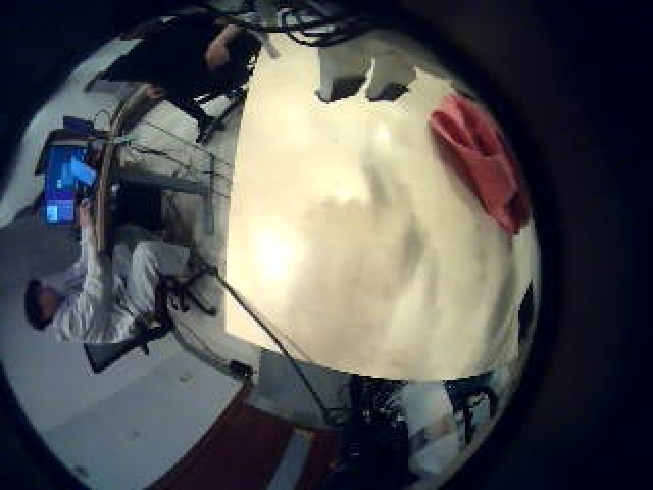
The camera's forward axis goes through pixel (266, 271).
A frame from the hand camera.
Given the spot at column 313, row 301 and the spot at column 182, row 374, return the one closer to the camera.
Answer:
the spot at column 313, row 301
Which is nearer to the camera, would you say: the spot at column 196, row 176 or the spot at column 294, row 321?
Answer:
the spot at column 294, row 321
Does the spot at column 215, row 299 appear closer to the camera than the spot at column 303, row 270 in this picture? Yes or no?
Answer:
no
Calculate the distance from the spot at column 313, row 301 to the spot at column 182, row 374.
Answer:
about 174.2 cm
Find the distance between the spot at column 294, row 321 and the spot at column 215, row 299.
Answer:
about 118.1 cm
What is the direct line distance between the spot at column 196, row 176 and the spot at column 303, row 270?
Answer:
about 134.5 cm
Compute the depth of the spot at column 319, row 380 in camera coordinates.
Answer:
about 38.3 cm
